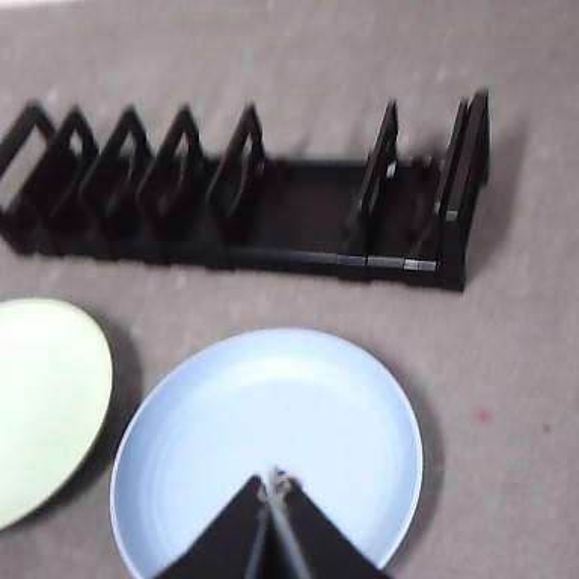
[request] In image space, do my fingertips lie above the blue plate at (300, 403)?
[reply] No.
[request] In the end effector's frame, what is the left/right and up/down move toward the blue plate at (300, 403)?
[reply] 0.7 inches to the right, then 4.9 inches down.
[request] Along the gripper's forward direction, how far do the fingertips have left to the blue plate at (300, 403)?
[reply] ~12.2 inches.
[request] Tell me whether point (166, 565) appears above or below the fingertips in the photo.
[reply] Below.
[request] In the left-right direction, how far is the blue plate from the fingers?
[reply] 0.7 inches to the right.
